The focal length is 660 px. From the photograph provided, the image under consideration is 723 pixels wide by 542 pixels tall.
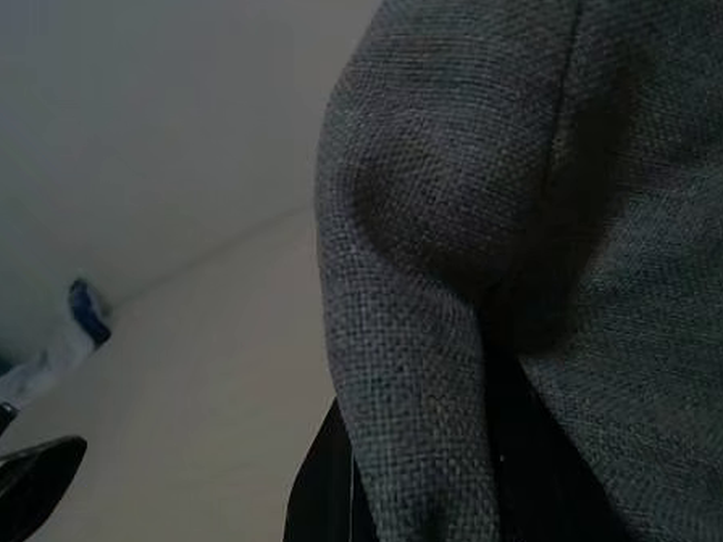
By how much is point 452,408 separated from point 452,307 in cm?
1.4

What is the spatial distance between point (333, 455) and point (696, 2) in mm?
80

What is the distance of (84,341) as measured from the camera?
1197 millimetres

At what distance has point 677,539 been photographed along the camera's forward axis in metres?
0.081

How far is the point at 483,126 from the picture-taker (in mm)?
82

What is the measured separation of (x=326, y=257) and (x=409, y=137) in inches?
0.73

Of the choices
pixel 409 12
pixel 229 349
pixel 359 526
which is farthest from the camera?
pixel 229 349

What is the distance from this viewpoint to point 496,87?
0.270ft

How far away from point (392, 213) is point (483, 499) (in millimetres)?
35

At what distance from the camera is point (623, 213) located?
9.5cm

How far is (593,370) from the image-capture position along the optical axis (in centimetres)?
9.3

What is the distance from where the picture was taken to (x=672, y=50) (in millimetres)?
91

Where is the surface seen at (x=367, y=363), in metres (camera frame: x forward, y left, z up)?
(0.072, -0.001, -0.010)

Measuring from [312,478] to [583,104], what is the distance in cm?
5.9

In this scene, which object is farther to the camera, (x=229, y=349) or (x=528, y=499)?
(x=229, y=349)

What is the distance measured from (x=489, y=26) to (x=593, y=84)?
0.016 metres

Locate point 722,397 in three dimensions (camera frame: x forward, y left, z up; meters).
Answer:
(0.094, -0.052, -0.018)

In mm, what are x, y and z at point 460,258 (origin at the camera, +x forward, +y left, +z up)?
(83, -13, 2)

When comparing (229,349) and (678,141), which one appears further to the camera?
(229,349)

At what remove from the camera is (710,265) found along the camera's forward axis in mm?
96

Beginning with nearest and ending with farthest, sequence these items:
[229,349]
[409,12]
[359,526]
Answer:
[359,526], [409,12], [229,349]

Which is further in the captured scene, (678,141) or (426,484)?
(678,141)

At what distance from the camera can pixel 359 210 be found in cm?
8.2
